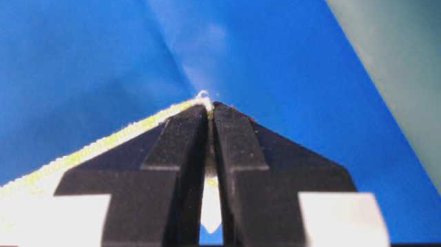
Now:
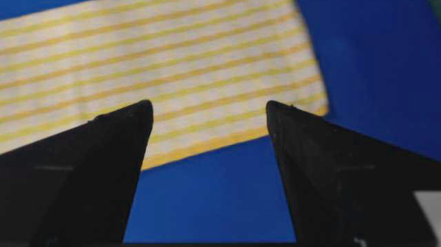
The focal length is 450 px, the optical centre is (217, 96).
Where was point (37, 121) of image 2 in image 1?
out of view
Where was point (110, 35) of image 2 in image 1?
out of view
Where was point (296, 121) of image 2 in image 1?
on the gripper
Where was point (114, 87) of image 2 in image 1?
out of view
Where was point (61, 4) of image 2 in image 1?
out of view
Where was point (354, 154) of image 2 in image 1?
on the gripper
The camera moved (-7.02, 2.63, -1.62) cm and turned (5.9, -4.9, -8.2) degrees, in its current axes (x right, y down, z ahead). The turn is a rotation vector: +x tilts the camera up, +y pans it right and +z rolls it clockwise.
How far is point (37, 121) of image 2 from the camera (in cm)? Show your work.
Same point in image 1: out of view, so can't triangulate
Depth ≈ 31.3 cm
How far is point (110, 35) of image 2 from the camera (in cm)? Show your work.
Same point in image 1: out of view, so can't triangulate
Depth ≈ 34.0 cm
